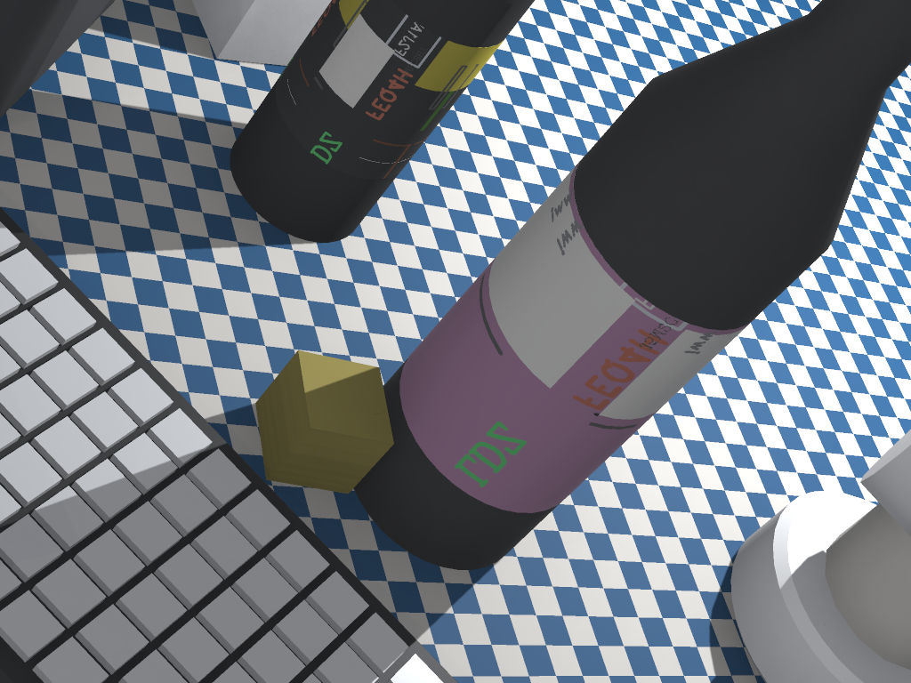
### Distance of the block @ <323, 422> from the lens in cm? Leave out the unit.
64.1

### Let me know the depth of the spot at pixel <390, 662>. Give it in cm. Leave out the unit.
61.5

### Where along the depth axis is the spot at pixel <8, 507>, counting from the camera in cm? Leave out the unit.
57.1

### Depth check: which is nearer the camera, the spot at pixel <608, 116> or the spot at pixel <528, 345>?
spot at pixel <528, 345>

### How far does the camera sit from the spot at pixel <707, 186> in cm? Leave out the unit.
55.3

